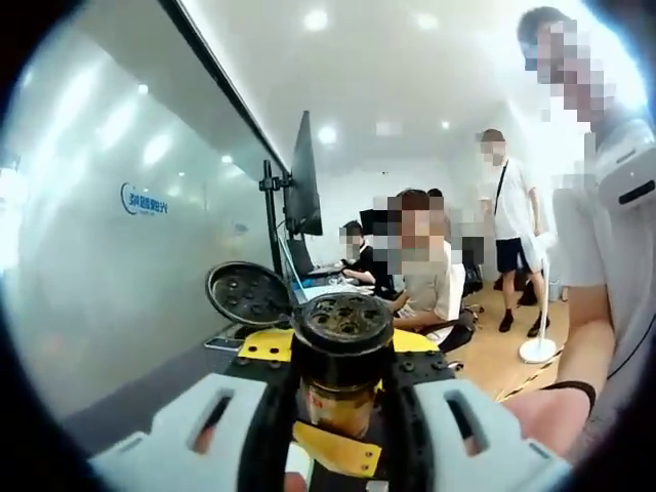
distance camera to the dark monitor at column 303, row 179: 74.4 centimeters.
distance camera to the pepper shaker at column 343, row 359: 6.8 centimeters.
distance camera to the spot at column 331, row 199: 318.7 centimeters.
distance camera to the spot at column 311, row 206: 66.9 centimeters.
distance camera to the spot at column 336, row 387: 7.4 centimeters.
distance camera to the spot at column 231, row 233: 120.2 centimeters.
